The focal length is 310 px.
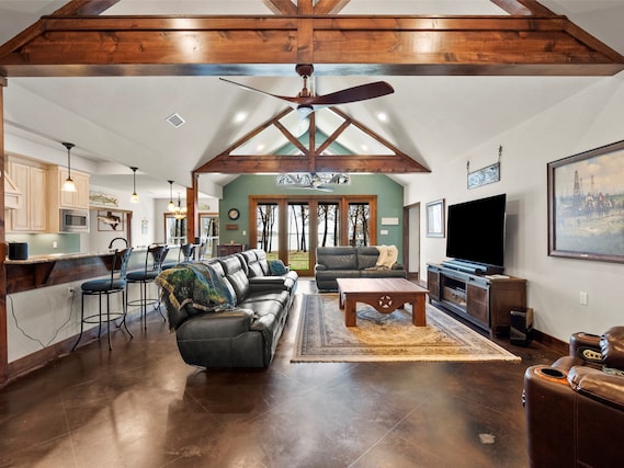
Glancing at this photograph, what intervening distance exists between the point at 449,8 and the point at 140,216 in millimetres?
9289

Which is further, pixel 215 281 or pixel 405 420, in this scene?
pixel 215 281

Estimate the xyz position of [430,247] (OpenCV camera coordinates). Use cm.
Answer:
(263, 29, 695)

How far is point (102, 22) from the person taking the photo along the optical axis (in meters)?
2.60

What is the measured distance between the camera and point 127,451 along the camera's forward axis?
1.84 metres

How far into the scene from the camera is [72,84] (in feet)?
10.7

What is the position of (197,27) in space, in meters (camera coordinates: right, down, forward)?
(-0.93, -1.68, 2.58)

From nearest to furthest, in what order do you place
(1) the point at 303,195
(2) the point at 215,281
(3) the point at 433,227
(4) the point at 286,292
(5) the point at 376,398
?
(5) the point at 376,398 → (2) the point at 215,281 → (4) the point at 286,292 → (3) the point at 433,227 → (1) the point at 303,195

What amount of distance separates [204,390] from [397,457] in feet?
5.07

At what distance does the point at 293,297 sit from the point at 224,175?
447cm

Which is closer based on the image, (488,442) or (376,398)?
(488,442)

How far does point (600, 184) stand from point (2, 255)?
17.0 feet

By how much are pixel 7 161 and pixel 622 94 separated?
7.07 m

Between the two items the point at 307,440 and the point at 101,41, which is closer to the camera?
the point at 307,440

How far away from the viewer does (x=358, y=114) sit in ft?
20.9

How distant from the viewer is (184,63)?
258 centimetres

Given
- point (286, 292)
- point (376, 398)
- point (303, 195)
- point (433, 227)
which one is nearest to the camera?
point (376, 398)

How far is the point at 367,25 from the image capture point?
256cm

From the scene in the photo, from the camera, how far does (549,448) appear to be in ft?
4.52

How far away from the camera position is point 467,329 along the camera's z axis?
155 inches

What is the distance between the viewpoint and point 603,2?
2326 mm

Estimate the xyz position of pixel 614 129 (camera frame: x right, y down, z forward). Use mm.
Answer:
(2610, -898, 2680)

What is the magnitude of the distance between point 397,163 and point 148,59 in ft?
17.7
